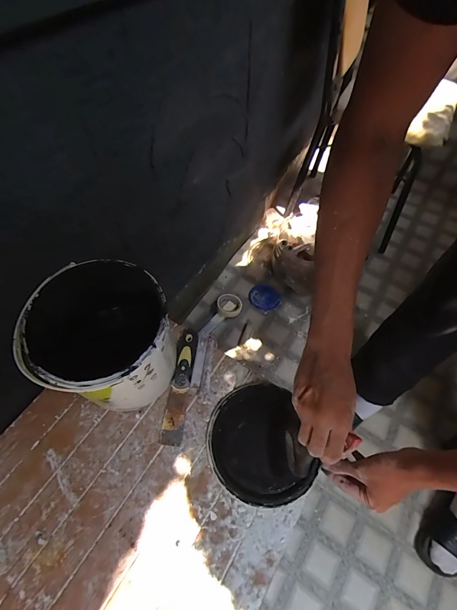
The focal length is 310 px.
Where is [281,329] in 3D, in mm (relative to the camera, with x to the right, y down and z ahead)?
(194, 89, 1142)

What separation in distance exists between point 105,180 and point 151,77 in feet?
0.656

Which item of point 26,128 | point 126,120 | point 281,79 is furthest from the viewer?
point 281,79

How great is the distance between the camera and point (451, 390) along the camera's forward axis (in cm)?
102.7

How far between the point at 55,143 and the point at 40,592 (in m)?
0.610

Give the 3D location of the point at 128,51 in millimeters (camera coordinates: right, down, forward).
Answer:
(-164, -417, 511)

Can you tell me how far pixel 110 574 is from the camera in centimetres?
41.8

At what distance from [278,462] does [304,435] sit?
5.96 inches

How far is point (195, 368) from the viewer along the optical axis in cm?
54.1

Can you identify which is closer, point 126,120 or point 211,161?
point 126,120

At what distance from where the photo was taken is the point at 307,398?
364 mm

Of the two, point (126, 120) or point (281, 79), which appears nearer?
point (126, 120)

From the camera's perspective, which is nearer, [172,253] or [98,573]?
[98,573]

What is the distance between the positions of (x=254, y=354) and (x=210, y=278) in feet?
1.139

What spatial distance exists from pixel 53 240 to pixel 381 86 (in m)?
0.523

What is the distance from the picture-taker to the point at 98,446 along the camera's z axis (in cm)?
49.7

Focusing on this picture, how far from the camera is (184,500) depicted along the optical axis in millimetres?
462

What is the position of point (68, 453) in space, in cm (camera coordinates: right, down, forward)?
(-25.3, 23.5, 49.1)

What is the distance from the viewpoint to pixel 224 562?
0.427m

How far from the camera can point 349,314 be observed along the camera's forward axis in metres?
0.361

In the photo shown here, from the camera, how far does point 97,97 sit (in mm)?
465

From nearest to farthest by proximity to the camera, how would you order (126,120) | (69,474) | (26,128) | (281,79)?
(26,128)
(69,474)
(126,120)
(281,79)

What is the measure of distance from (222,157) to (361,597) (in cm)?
118.2
